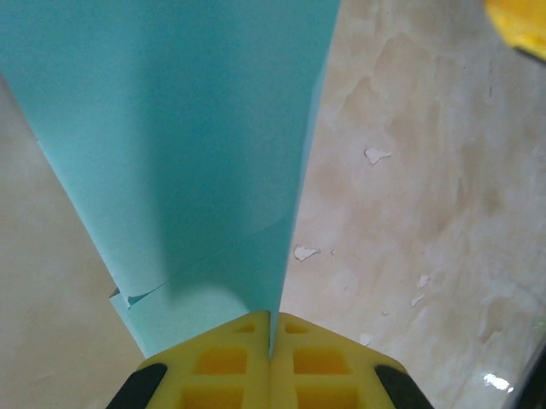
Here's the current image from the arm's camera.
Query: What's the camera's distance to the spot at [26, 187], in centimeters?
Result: 7.2
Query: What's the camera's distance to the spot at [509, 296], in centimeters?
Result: 23.1
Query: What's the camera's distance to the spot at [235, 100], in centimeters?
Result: 9.8
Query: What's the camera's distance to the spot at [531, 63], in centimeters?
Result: 22.7
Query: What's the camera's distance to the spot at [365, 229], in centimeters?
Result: 13.8
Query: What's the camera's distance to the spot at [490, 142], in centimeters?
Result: 19.9
